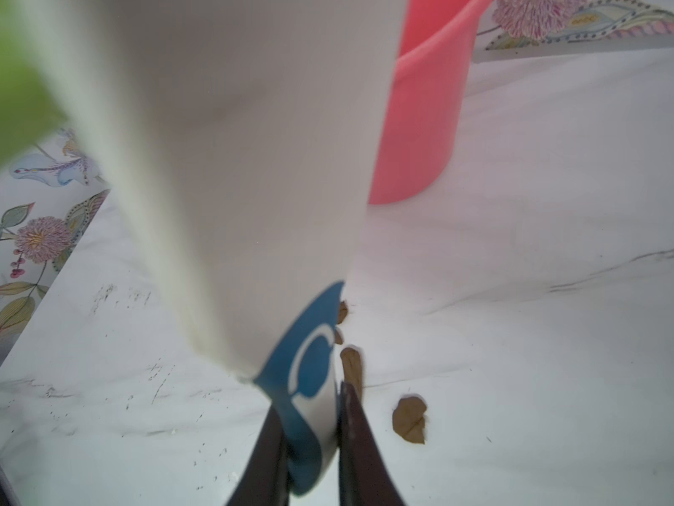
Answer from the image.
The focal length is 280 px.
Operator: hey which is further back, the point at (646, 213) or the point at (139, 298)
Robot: The point at (139, 298).
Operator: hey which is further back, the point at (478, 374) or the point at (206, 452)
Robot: The point at (206, 452).
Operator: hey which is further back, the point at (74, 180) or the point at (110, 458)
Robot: The point at (74, 180).
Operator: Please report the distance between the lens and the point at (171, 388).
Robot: 33.8 centimetres.
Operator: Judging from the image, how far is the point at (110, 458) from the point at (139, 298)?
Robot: 18.9 centimetres.
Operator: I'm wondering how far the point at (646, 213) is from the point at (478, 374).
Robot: 19.3 centimetres.
